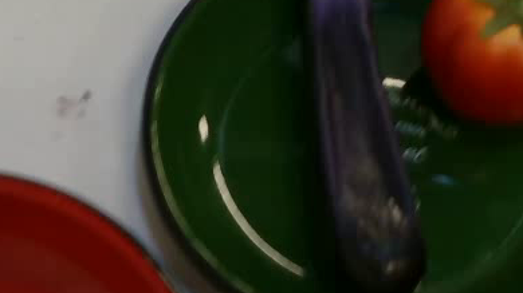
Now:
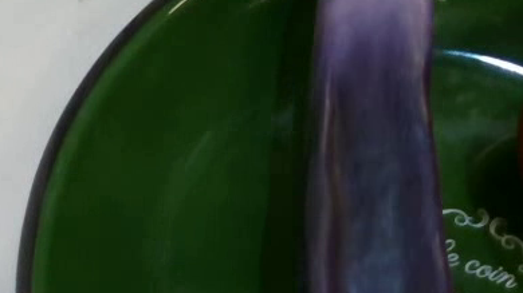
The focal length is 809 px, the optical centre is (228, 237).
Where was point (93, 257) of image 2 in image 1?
[181, 119]
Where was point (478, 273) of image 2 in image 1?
[404, 128]
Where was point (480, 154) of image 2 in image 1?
[406, 64]
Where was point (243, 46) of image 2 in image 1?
[263, 6]
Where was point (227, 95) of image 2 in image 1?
[255, 36]
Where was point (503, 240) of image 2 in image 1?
[419, 109]
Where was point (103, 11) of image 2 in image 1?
out of view
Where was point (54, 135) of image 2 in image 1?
[159, 53]
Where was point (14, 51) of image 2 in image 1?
[128, 19]
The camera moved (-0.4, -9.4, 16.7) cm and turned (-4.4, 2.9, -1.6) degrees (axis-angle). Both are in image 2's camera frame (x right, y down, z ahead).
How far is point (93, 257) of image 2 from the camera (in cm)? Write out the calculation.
Same point in image 1: (181, 119)
Lens distortion: small
Without the rotation = (181, 119) rotated by (4.4, -2.9, 1.6) degrees = (143, 52)
Disparity in y = 52 − 257 = -205 px
Pixels from centre = 52 − 237 = -185 px
Depth = (focal length × move down − pixels from centre × move ahead) / disparity = (809 × (-9.4) − (-185) × 16.7) / (-205) = (-7604.6 − (-3089.5)) / (-205) = -4515.1 / (-205) = 22.0 cm
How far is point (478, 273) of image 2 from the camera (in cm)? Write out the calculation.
Same point in image 1: (404, 128)
Lens distortion: small
Without the rotation = (404, 128) rotated by (4.4, -2.9, 1.6) degrees = (367, 70)
Disparity in y = 70 − 273 = -203 px
Pixels from centre = 70 − 237 = -167 px
Depth = (focal length × move down − pixels from centre × move ahead) / disparity = (809 × (-9.4) − (-167) × 16.7) / (-203) = (-7604.6 − (-2788.9)) / (-203) = -4815.7 / (-203) = 23.7 cm
